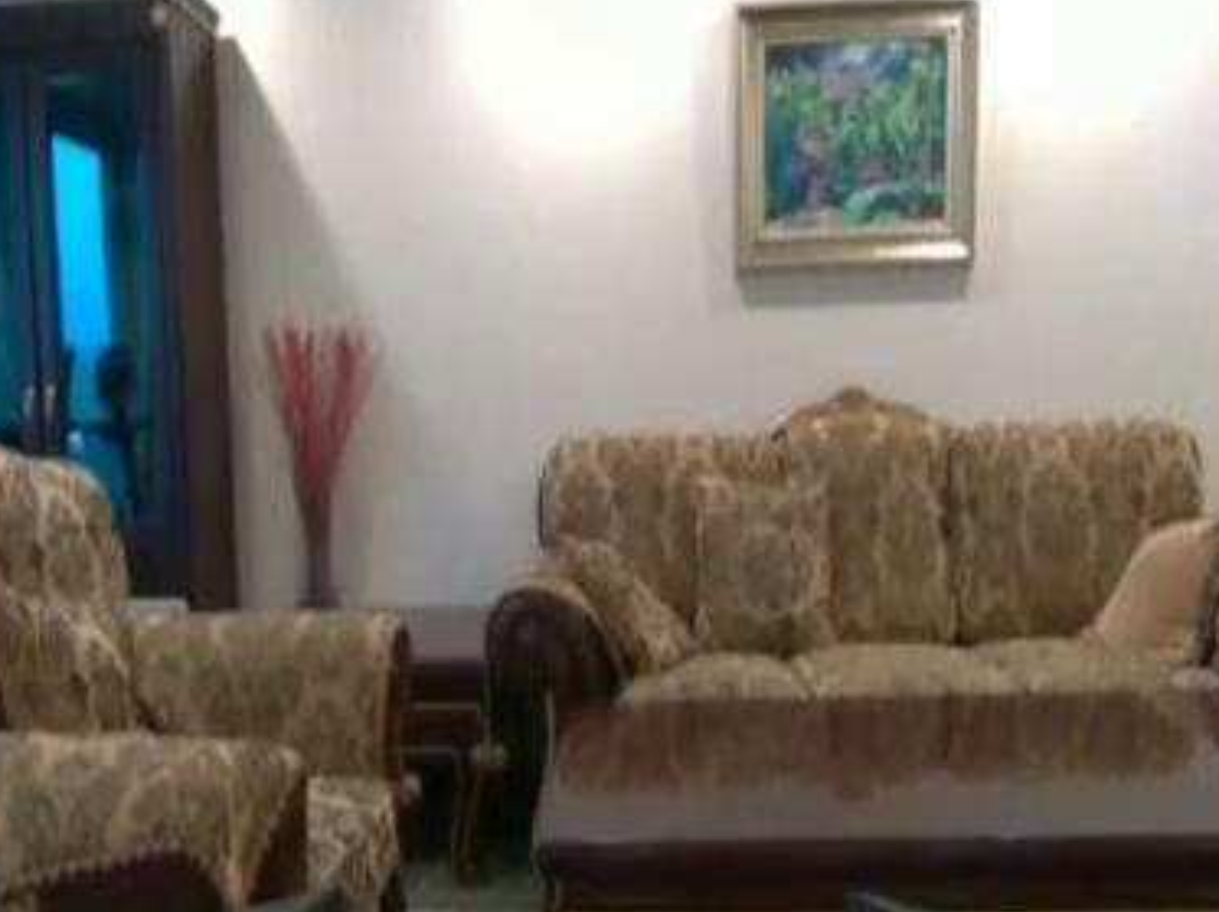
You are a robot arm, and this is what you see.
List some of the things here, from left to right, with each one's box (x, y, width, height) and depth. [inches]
- red decorative branch vase: [265, 324, 111, 284], 142.7 in
- dark wooden side table: [392, 605, 115, 278], 115.0 in
- beige throw pillow: [559, 539, 140, 134], 114.2 in
- beige throw pillow: [696, 474, 141, 183], 125.8 in
- gold framed painting: [739, 0, 238, 271], 138.9 in

